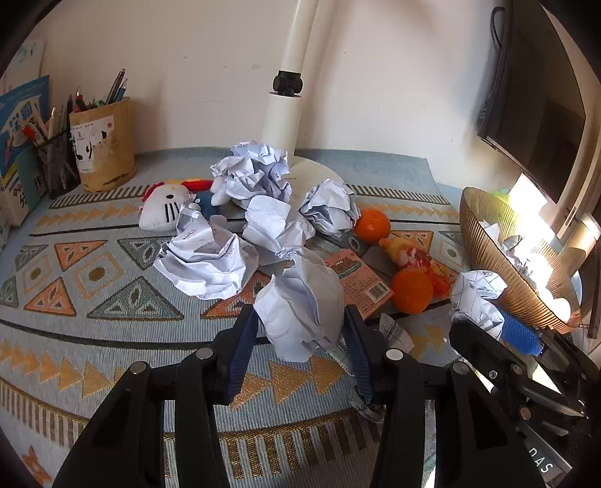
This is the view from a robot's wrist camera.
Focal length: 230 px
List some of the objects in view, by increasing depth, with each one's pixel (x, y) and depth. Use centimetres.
1. white plush toy: [160, 209]; 17.4 cm
2. white pole stand: [284, 113]; 24.0 cm

